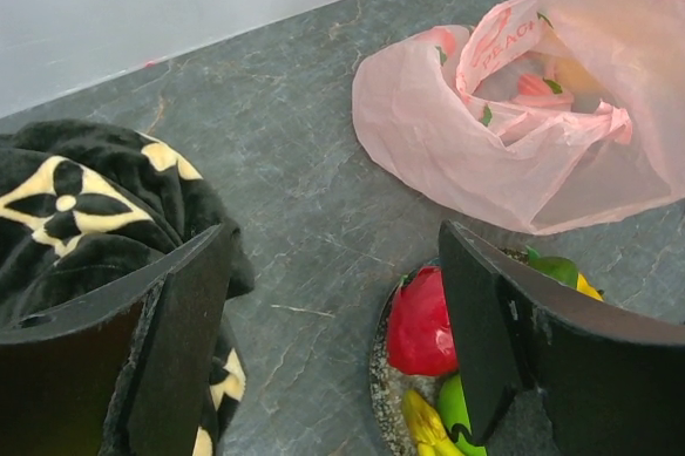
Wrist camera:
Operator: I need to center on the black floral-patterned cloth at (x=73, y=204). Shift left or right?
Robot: Left.
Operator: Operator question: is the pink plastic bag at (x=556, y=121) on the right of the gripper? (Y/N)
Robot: Y.
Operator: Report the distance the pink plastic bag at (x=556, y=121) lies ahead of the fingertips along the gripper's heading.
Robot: 6.7 inches.
